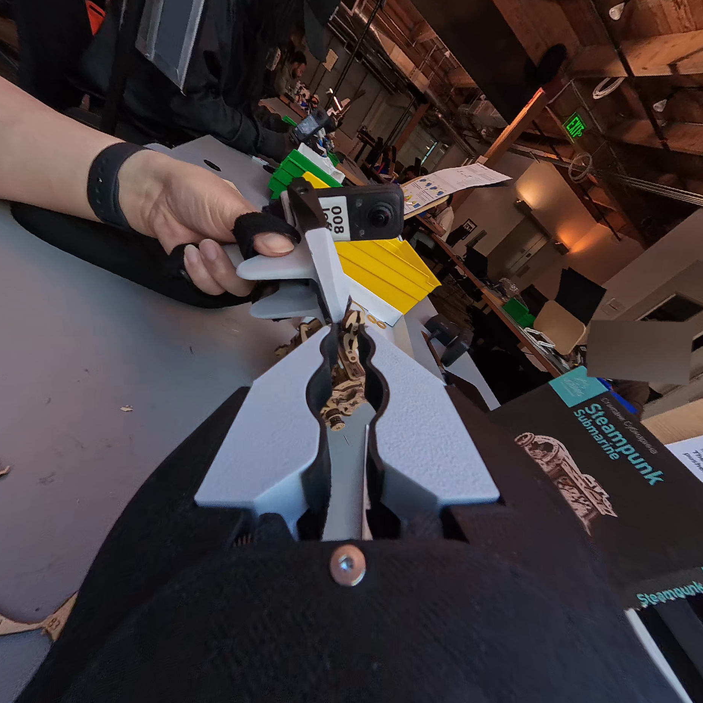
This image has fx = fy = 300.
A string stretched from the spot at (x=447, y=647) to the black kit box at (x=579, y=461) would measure 332 millimeters.
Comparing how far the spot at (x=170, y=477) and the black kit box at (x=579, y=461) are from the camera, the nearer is the spot at (x=170, y=477).
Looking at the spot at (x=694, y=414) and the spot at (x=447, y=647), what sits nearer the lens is the spot at (x=447, y=647).
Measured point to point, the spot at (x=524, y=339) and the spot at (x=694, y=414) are 1681 millimeters apart.
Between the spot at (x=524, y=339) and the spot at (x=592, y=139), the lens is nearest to the spot at (x=524, y=339).
